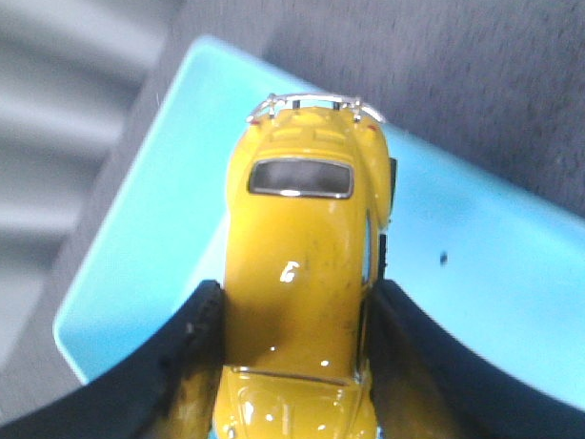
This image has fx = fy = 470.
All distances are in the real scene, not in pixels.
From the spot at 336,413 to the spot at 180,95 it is 0.24 m.
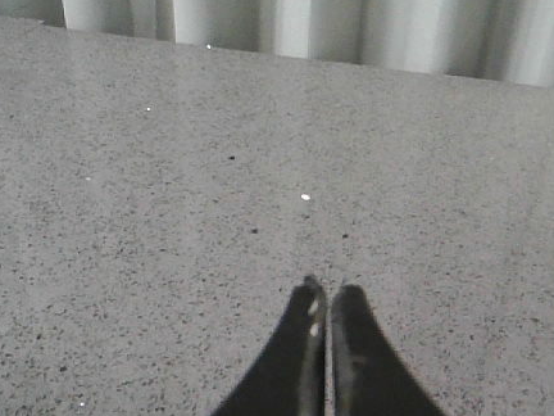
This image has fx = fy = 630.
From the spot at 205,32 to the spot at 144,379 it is 0.45 m.
